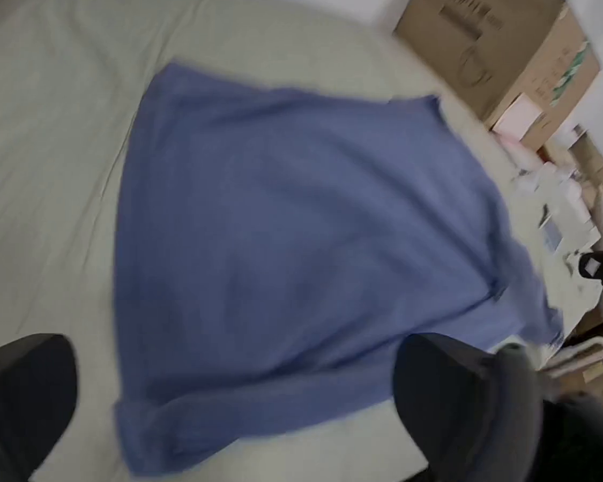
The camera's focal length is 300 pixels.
The depth of the spot at pixel (304, 228) is 308 mm.
The depth of the spot at pixel (53, 213) is 203 mm.
The depth of the spot at pixel (114, 260) is 213 mm.
The depth of the spot at pixel (213, 38) is 458 mm.
The depth of the spot at pixel (119, 414) is 163 mm.
The depth of the spot at pixel (94, 279) is 199 mm.
Measured from the camera, the spot at pixel (123, 86) is 308 mm away.
